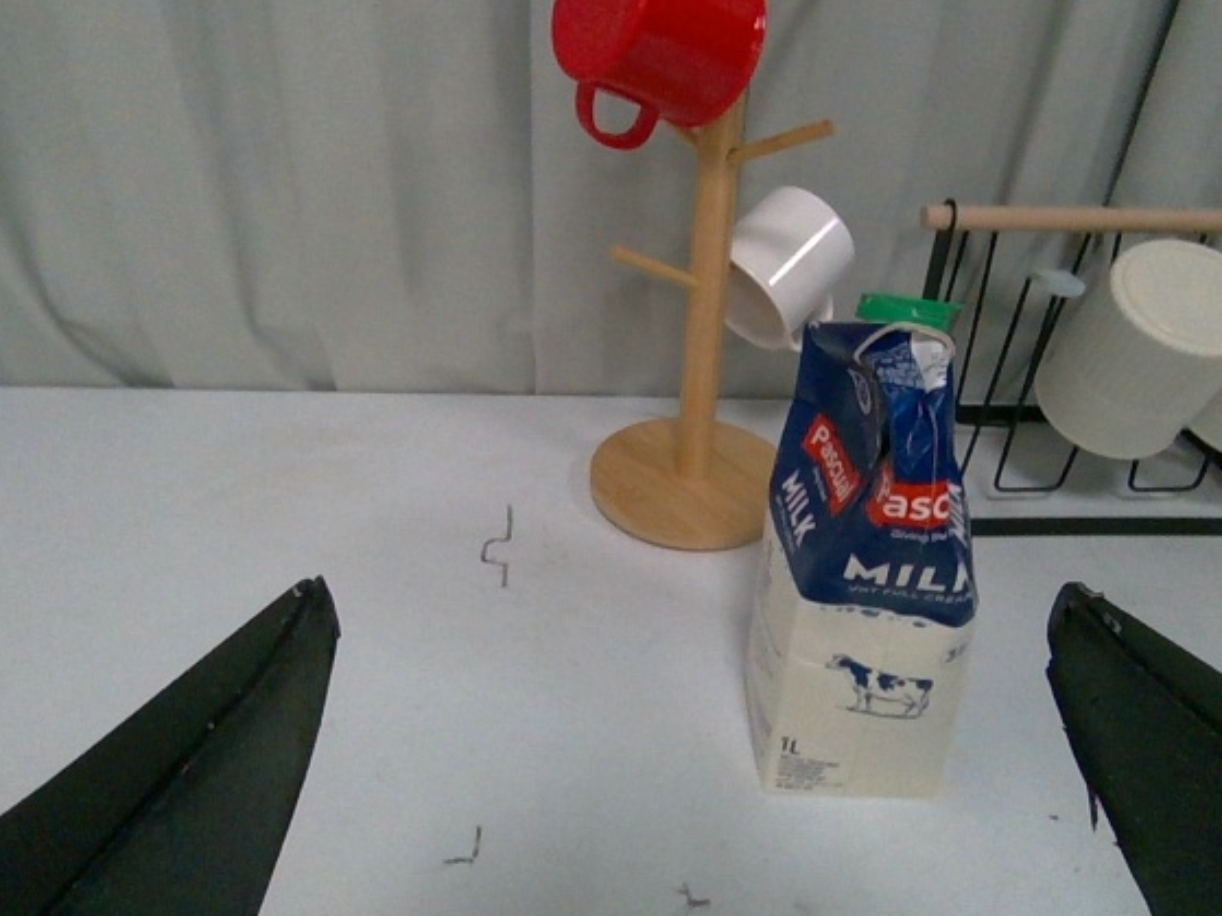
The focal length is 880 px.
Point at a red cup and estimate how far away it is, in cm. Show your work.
Pixel: (656, 20)
Edges: (554, 11), (749, 82)
Span in pixels = √((749 - 554)² + (82 - 11)²) = 208 px
True span ≈ 9.0 cm
Distance = focal length · true span / span in pixels = 880 · 9.0 / 208 = 38.1 cm
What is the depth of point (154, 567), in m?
0.47
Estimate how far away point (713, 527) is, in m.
0.49
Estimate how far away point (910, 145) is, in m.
0.51
